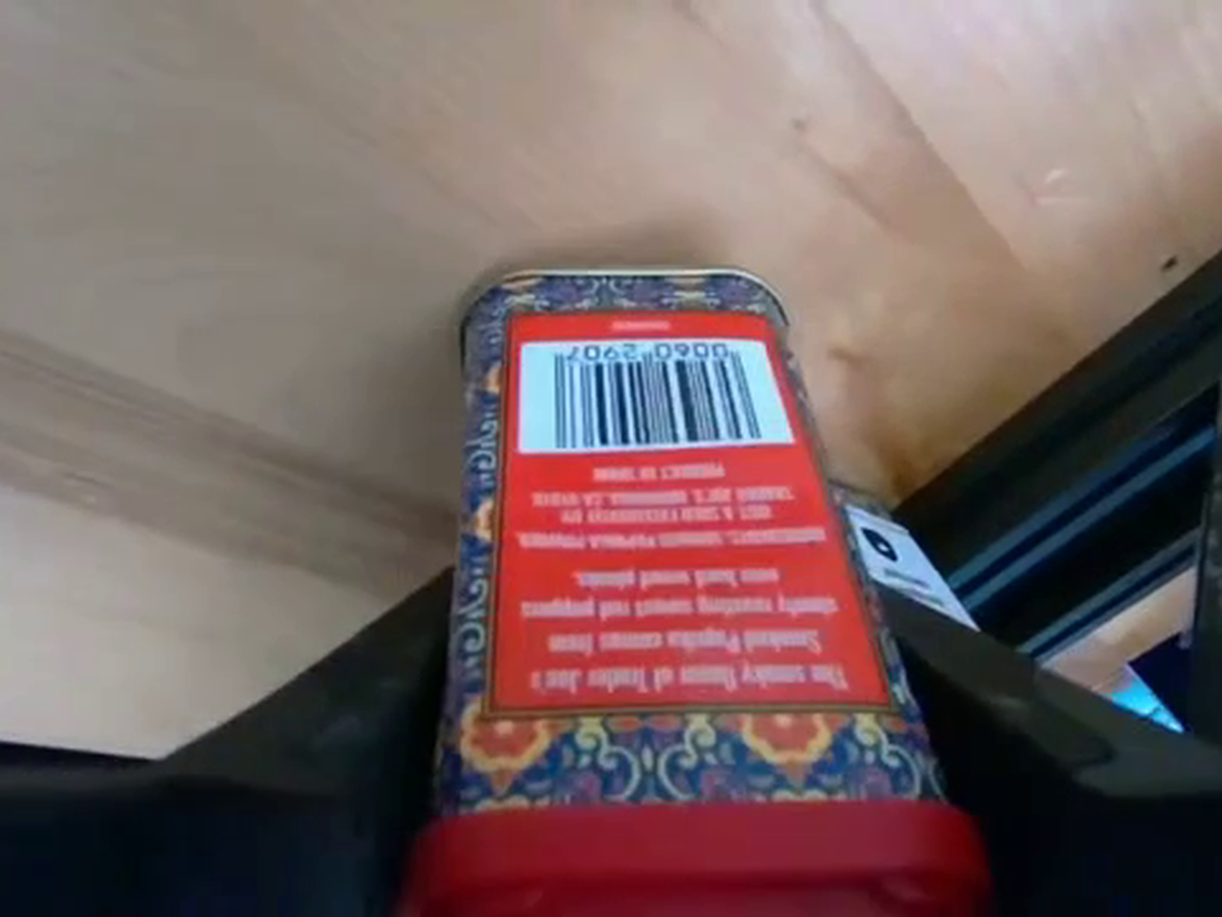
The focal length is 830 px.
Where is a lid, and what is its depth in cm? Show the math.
Location: (739, 857)
Edge pixels: (416, 858), (981, 858)
Size in the image = 981 - 416 = 565 px
Actual size ≈ 4.2 cm
Depth = focal length × actual size / size in the image = 830 × 4.2 / 565 = 6.2 cm
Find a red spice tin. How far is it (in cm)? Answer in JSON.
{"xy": [688, 773], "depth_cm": 6.4}
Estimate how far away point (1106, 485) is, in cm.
17.1
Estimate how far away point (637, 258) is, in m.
0.125
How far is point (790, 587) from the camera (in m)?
0.077
